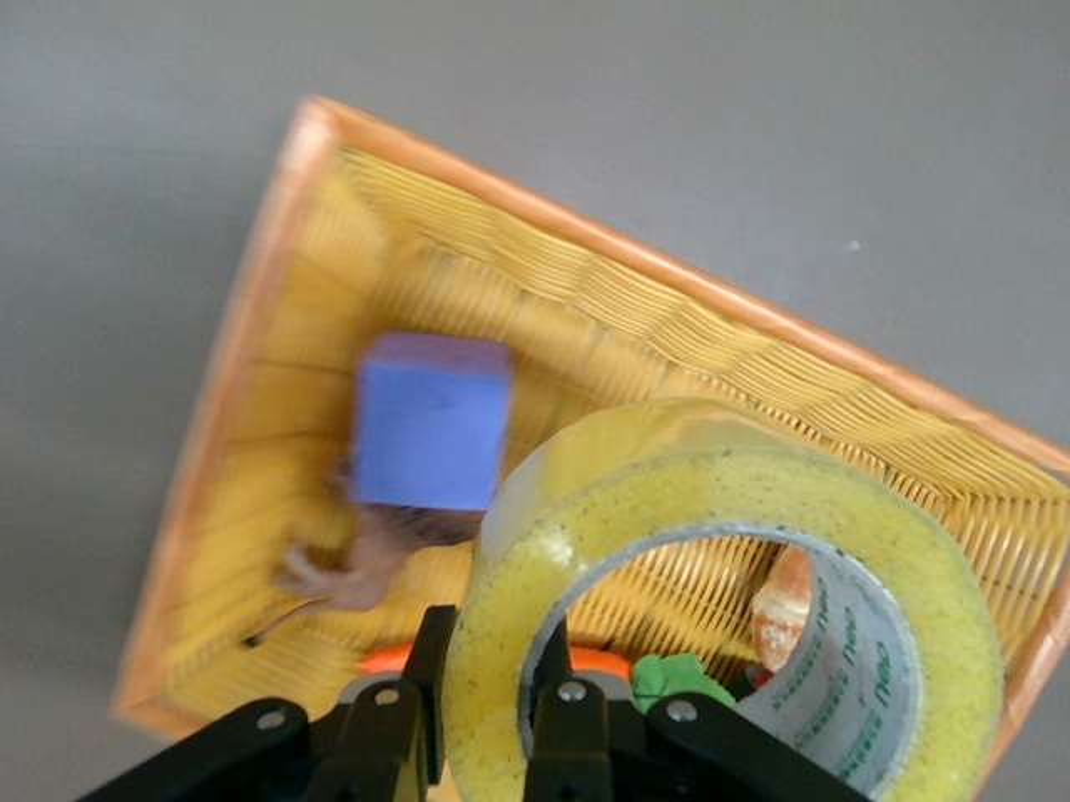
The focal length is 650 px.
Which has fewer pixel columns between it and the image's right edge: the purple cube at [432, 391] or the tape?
The tape.
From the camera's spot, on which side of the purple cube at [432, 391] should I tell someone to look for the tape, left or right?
Right.
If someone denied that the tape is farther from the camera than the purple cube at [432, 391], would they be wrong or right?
Right.
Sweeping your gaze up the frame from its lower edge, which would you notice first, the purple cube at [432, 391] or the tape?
The tape.
